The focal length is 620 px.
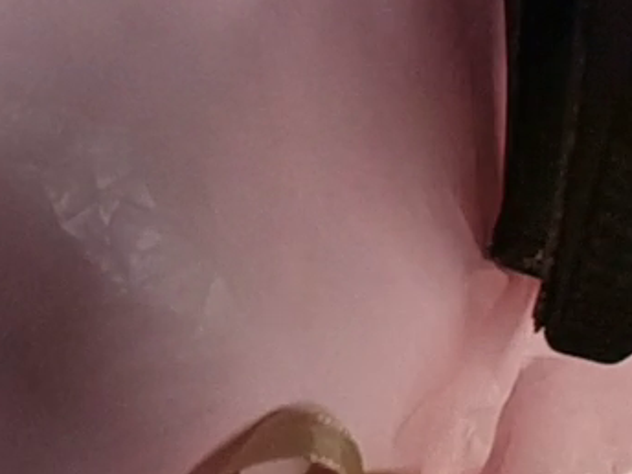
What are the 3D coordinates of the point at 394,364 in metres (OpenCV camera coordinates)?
(0.013, 0.021, 0.102)

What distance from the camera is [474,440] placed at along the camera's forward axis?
0.344ft

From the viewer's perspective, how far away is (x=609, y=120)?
0.207 feet

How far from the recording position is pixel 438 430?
4.06 inches

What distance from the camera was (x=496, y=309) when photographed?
0.111 metres

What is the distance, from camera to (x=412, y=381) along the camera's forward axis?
103 mm

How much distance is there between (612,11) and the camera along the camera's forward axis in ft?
0.188

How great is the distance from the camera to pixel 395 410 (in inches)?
3.98

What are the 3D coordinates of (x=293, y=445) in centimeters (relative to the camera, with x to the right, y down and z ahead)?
(-0.3, 3.2, 9.1)

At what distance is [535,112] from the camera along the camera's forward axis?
9.4cm

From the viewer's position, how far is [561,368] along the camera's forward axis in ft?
0.359

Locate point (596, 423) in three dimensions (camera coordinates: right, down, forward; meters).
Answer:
(0.052, 0.035, 0.104)
